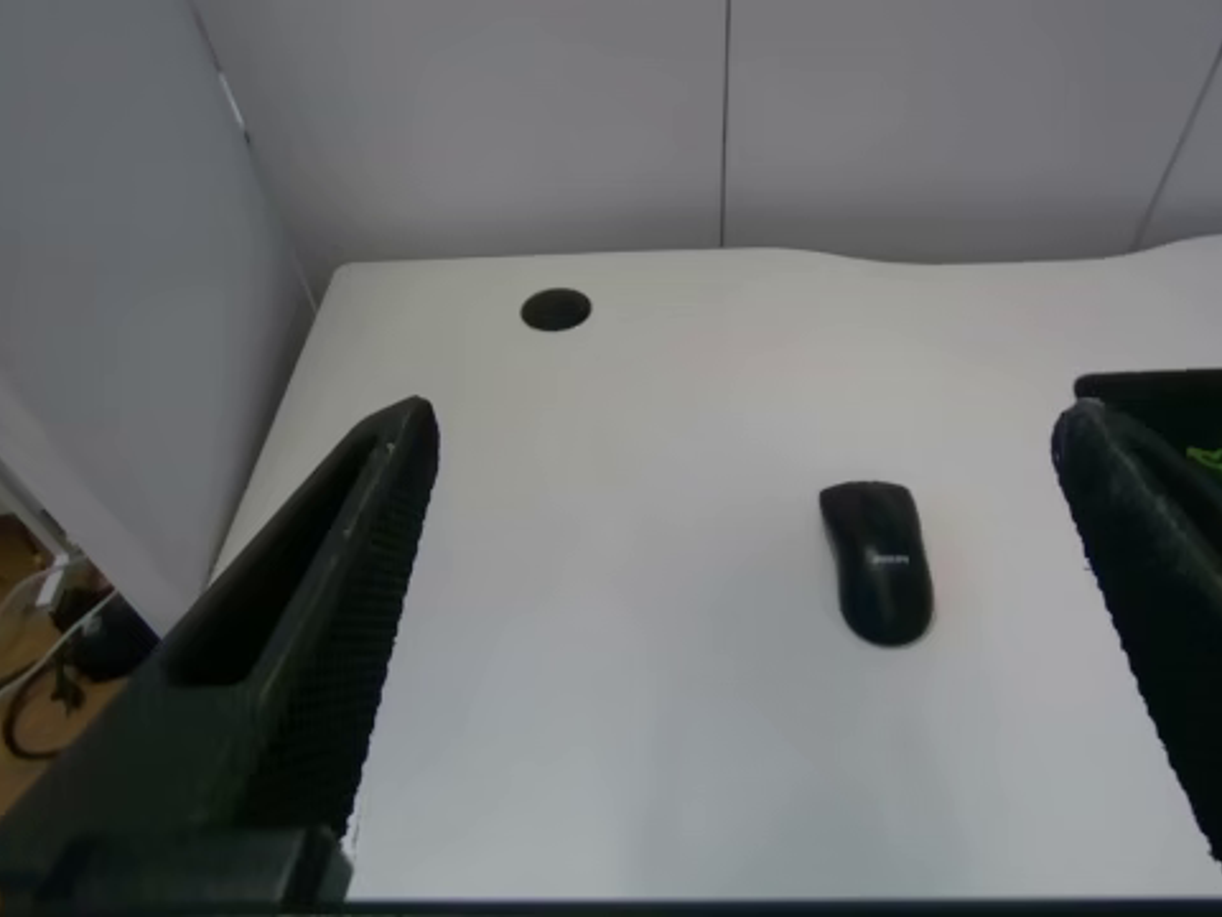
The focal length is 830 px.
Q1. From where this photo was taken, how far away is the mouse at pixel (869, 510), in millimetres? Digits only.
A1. 498

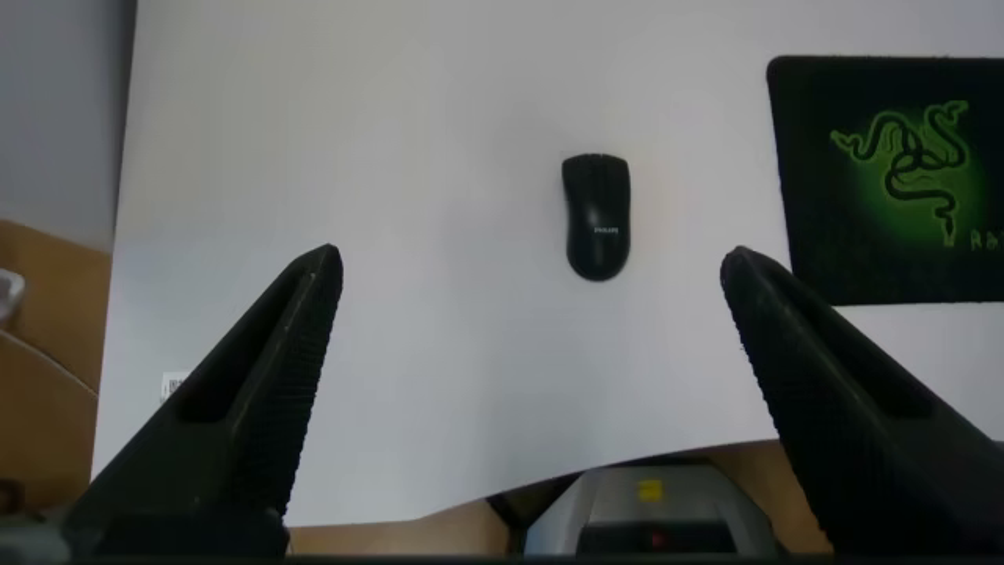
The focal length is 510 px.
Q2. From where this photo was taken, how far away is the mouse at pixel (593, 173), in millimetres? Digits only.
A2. 430

